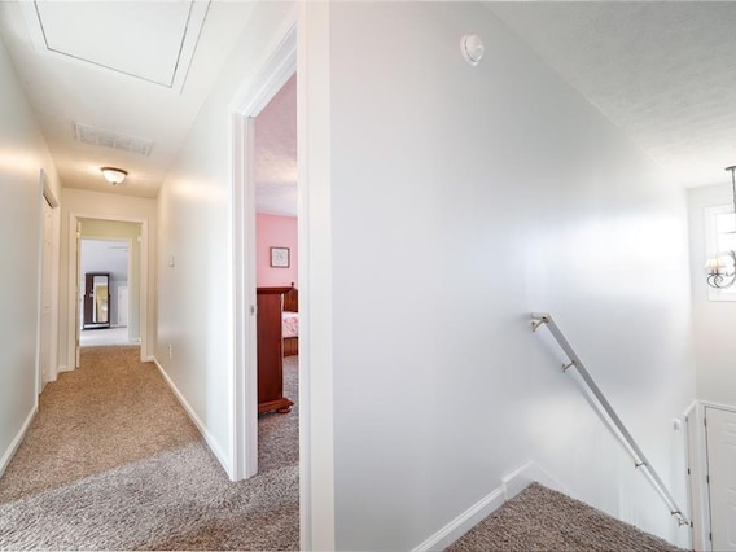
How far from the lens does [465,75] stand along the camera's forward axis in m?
1.46

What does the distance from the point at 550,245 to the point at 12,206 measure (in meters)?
3.28

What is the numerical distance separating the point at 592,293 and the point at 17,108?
4.03 meters

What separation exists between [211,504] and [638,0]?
3.17 metres

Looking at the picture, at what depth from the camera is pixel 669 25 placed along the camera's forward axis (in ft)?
5.64

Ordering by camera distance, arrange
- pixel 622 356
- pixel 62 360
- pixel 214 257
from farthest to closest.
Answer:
pixel 62 360
pixel 622 356
pixel 214 257

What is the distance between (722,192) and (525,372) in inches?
183

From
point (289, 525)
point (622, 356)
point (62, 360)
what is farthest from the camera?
point (62, 360)

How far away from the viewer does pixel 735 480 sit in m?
4.24

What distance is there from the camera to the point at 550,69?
6.52 feet

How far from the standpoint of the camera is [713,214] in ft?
14.0

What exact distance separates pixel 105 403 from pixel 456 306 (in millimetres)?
3293

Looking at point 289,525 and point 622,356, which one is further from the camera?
point 622,356

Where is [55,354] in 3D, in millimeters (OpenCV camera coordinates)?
(-3619, 905, 3532)

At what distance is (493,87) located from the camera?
63.2 inches

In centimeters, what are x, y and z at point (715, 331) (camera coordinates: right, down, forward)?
(442, 70, 430)

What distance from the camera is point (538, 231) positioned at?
183 cm

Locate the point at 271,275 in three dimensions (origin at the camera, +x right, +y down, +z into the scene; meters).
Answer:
(-1.89, -0.01, 6.13)

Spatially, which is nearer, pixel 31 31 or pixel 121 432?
pixel 31 31

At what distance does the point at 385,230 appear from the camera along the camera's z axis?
3.70 feet

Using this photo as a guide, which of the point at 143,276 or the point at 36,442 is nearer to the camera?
the point at 36,442

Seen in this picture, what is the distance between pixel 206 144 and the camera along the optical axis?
2.26 m

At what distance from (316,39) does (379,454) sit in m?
1.40
